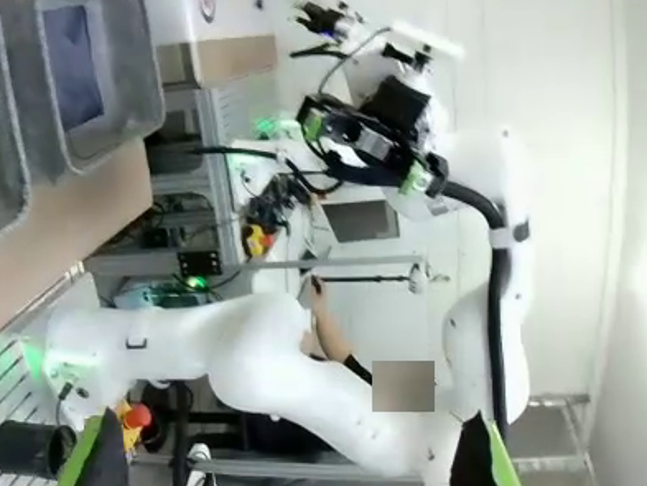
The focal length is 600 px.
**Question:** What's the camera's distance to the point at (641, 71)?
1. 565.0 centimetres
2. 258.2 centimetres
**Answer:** 2.

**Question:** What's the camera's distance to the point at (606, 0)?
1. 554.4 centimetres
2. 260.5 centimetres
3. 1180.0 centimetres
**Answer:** 2.

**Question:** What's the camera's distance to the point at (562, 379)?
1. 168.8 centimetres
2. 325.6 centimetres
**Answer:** 2.

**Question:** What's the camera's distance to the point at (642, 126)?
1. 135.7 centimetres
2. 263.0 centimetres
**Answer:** 2.

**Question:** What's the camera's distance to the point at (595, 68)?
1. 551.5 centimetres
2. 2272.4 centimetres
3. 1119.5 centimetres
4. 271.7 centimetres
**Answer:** 4.

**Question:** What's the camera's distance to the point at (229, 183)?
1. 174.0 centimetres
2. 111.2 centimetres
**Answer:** 1.

